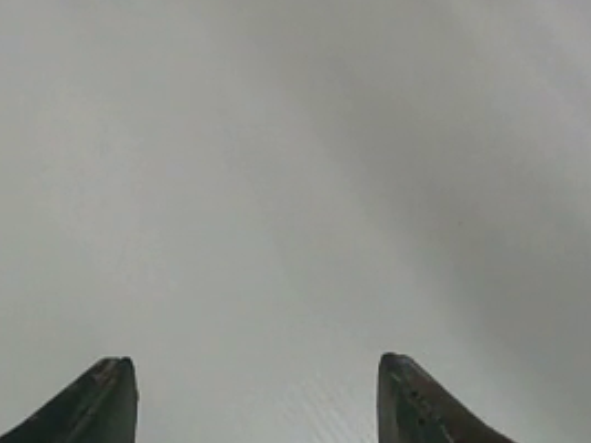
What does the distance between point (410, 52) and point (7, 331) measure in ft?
0.912

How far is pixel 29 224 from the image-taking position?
424 millimetres

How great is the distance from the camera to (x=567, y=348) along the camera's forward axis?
1.503 ft

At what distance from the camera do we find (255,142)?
469 mm

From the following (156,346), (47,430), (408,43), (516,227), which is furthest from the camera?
(408,43)

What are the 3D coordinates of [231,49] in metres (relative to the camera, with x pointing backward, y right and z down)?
(-0.491, -0.037, -0.096)

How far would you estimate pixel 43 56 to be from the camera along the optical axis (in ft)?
1.526

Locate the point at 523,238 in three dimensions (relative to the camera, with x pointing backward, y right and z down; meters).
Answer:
(-0.480, 0.124, 0.010)

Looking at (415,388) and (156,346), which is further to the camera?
(156,346)

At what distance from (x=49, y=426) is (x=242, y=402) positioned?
0.310m

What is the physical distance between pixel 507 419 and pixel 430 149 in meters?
0.153

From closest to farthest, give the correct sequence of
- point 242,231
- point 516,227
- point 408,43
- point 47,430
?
point 47,430 → point 242,231 → point 516,227 → point 408,43

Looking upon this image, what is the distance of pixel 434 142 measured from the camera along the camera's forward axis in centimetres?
49.3

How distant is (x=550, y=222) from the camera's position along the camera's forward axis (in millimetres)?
488

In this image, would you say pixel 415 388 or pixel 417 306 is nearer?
pixel 415 388

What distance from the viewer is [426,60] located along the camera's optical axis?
0.516 metres

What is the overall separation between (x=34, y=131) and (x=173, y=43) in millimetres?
94

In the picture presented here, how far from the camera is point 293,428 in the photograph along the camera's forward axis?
410mm

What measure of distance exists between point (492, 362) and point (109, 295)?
19.7cm

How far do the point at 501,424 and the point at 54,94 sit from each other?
28.7 cm

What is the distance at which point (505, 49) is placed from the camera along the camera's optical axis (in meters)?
0.532

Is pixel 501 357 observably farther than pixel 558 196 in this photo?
No

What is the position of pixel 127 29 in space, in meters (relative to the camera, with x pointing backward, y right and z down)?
(-0.483, -0.094, -0.106)
